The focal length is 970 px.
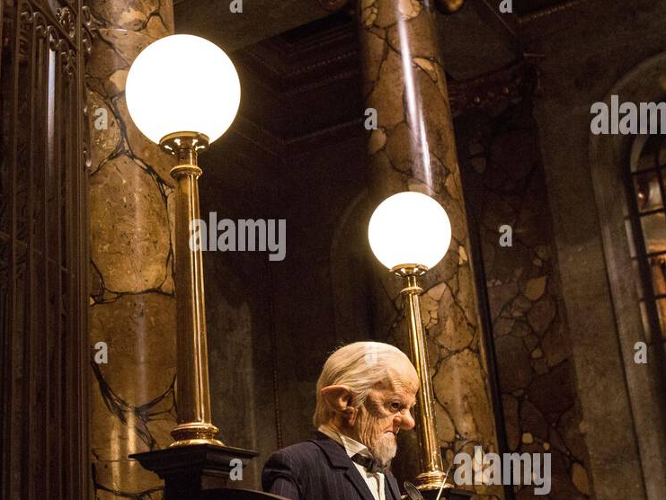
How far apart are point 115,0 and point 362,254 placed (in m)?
8.36

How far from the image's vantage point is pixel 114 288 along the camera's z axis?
3.45 m

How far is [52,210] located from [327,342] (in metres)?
8.55

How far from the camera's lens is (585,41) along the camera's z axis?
1066 cm

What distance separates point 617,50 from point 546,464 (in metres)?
4.35

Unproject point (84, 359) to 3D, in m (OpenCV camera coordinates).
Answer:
(-0.86, 0.38, 3.26)

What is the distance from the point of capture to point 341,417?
3.24 m

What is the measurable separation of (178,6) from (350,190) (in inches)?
151

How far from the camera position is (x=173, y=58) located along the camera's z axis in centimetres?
303

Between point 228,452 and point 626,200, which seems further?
point 626,200

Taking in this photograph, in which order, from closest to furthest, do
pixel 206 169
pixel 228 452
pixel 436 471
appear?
pixel 228 452, pixel 436 471, pixel 206 169

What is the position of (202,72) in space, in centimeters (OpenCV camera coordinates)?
(-41, -56, 303)

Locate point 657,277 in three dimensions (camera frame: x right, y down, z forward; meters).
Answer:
(3.24, 0.28, 10.09)

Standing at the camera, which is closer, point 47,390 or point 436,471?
point 47,390

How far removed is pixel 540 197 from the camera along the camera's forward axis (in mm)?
10554

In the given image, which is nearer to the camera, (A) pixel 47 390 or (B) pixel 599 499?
(A) pixel 47 390

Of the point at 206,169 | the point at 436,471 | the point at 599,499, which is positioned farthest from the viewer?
the point at 206,169

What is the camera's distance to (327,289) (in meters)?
12.1

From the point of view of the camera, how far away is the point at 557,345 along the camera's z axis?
10045mm

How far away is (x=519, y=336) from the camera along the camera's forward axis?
10.3m

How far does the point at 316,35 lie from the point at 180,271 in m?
8.78

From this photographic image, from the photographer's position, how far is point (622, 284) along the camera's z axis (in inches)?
394

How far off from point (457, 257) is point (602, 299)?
3.23 m
